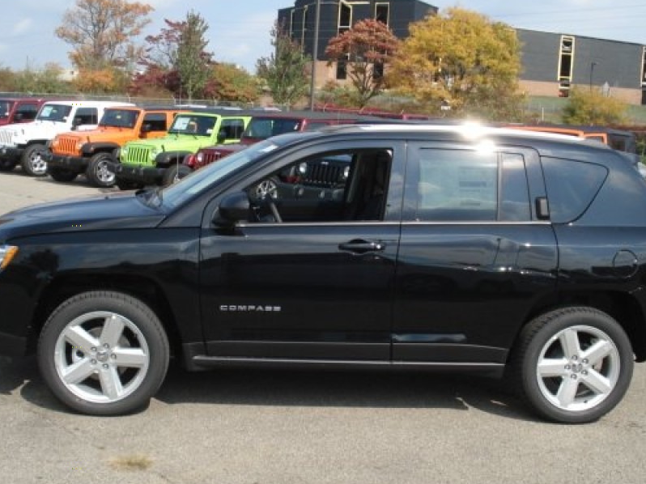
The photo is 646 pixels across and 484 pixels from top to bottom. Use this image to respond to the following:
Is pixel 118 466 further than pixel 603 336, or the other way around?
pixel 603 336

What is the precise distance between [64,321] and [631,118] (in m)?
55.5

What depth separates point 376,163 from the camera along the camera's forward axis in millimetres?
5346

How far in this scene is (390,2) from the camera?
63.5 m

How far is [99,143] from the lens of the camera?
742 inches

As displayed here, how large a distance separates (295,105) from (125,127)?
21.9 metres

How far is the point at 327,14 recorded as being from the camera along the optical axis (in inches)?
2582

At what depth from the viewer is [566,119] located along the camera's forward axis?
42399 millimetres

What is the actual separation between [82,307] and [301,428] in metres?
1.42

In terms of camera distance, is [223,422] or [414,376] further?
[414,376]

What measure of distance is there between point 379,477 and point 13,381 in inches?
100

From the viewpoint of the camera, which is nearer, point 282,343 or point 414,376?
point 282,343

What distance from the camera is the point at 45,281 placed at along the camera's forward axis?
486 centimetres

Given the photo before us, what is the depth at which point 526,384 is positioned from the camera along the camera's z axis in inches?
200

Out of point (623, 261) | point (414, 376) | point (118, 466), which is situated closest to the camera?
point (118, 466)

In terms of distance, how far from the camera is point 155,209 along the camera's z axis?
16.8 ft

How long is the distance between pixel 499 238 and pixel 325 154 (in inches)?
44.8

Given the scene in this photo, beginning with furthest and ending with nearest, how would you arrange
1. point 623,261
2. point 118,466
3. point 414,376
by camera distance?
point 414,376 > point 623,261 > point 118,466

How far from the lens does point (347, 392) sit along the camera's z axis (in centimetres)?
556

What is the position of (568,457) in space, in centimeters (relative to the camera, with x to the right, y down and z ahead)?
(134, 117, 463)

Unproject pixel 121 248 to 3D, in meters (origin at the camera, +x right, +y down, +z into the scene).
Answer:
(-1.14, 0.04, 4.83)

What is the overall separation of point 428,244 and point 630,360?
1.43 m

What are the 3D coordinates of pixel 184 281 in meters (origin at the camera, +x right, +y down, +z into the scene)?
(-0.78, 0.22, 4.84)
